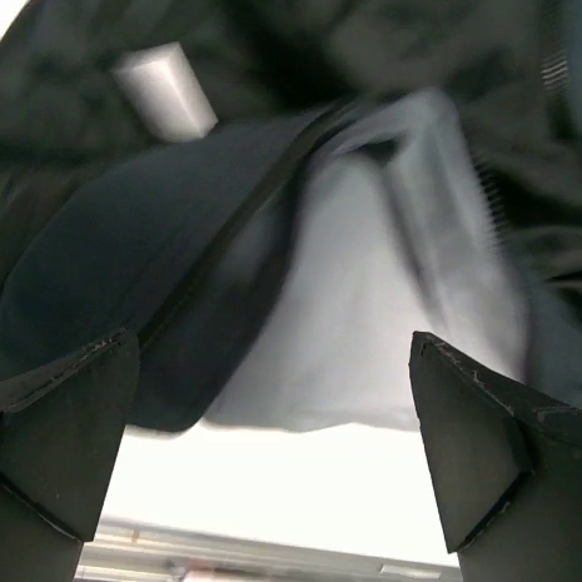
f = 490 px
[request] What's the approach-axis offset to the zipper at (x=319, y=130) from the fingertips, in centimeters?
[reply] Approximately 8.8 cm
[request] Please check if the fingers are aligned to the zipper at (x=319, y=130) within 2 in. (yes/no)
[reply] Yes
